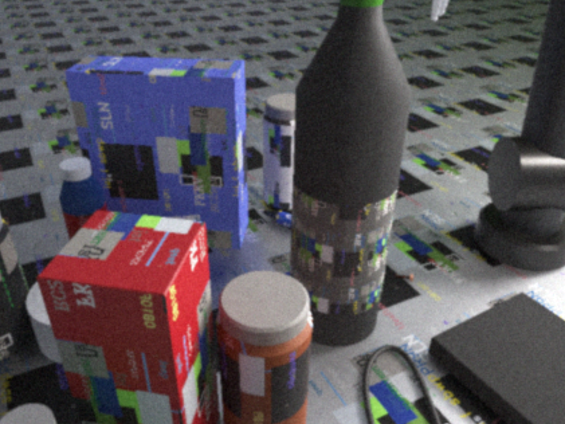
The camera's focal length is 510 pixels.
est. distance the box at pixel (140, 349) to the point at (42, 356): 0.25 metres
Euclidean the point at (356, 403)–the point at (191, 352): 0.19 metres
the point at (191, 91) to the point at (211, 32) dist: 1.11 metres
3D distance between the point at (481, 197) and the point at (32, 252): 0.59 metres
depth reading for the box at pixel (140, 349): 0.27 metres
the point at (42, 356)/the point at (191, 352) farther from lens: the point at (42, 356)
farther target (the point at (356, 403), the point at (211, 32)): the point at (211, 32)
